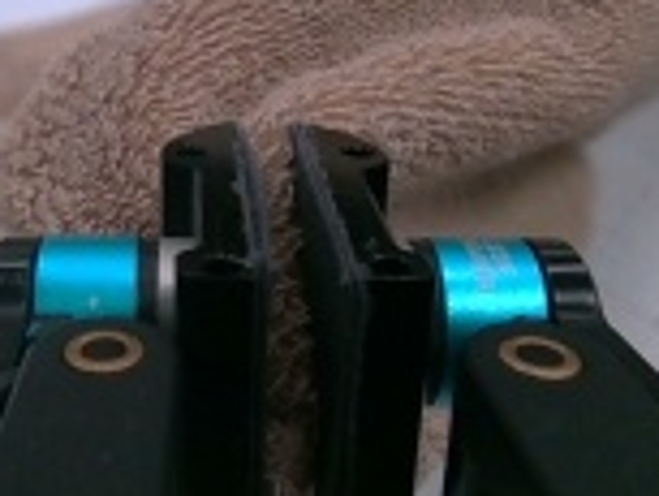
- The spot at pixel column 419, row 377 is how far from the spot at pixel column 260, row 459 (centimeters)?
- 1.6cm.
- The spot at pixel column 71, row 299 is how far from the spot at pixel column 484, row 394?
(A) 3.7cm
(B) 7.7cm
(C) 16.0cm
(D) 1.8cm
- A
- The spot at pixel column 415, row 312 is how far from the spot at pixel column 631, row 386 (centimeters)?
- 1.8cm.
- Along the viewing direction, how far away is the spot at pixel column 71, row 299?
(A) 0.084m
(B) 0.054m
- A
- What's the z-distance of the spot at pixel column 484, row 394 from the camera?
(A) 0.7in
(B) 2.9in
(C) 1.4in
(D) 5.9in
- B
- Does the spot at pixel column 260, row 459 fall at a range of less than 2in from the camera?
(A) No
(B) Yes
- A
